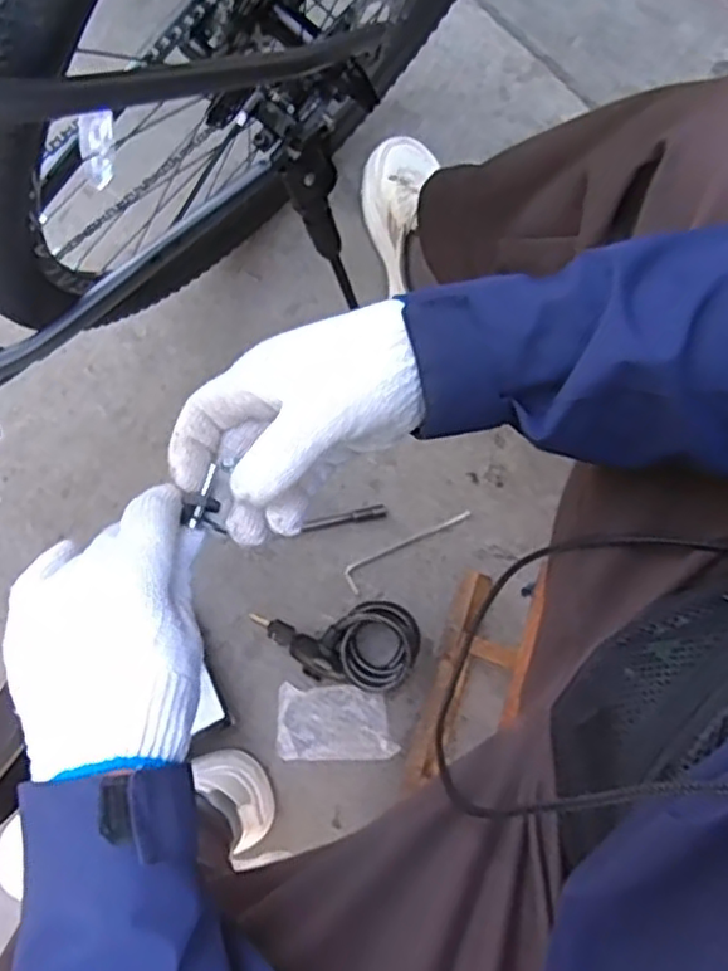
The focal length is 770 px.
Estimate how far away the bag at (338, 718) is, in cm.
83.7
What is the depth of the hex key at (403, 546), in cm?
89.1
